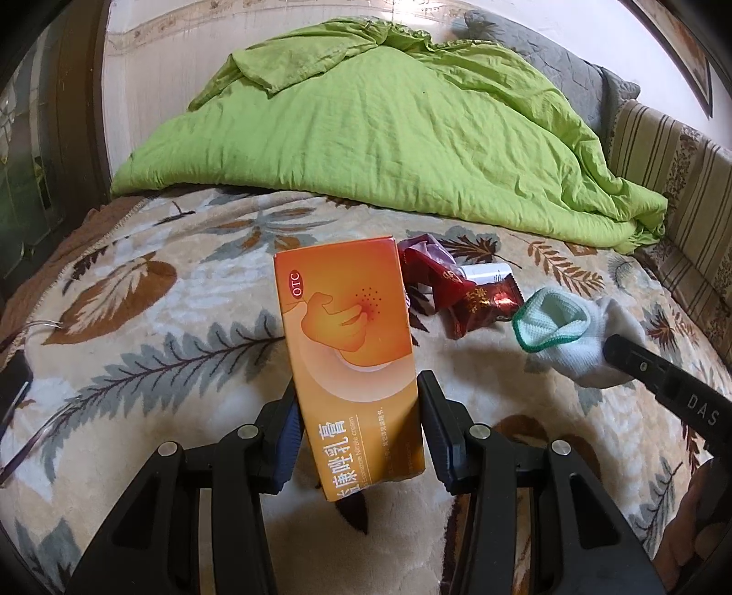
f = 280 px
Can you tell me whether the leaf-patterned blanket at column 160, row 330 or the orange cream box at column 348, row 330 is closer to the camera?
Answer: orange cream box
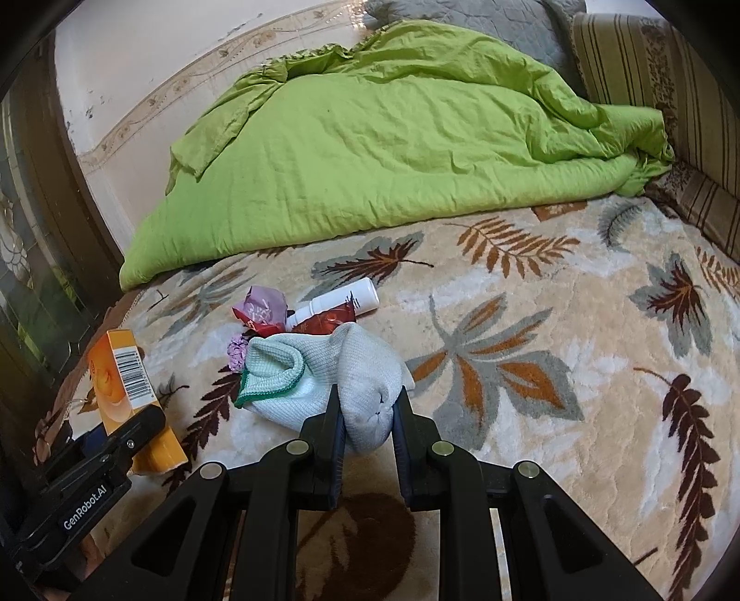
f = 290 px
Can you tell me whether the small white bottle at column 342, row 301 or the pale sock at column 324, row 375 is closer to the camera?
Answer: pale sock
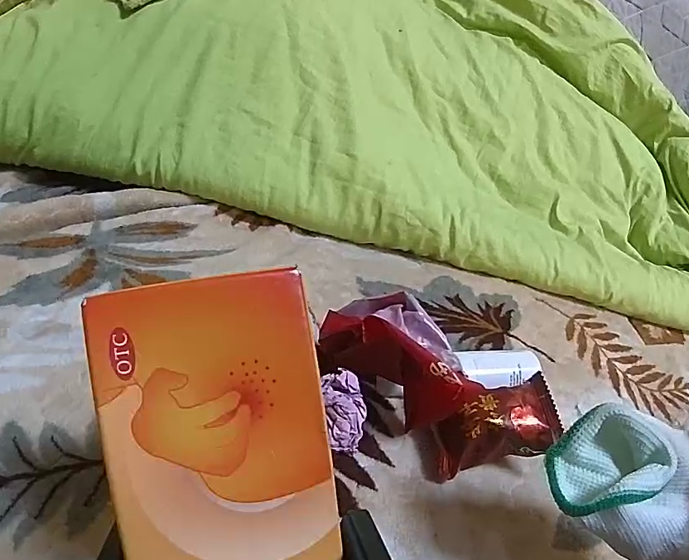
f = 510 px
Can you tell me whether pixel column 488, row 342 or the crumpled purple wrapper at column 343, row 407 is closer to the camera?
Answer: crumpled purple wrapper at column 343, row 407
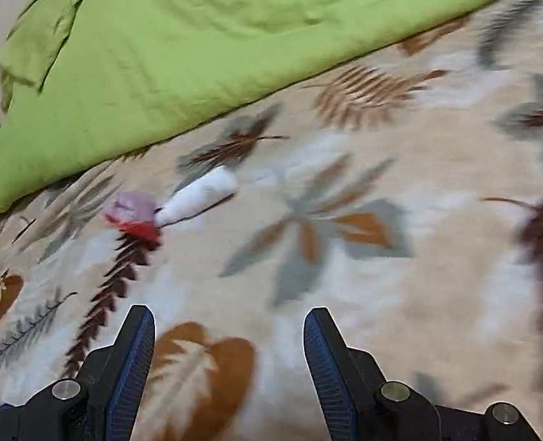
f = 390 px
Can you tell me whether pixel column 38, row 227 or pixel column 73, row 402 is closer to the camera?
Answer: pixel column 73, row 402
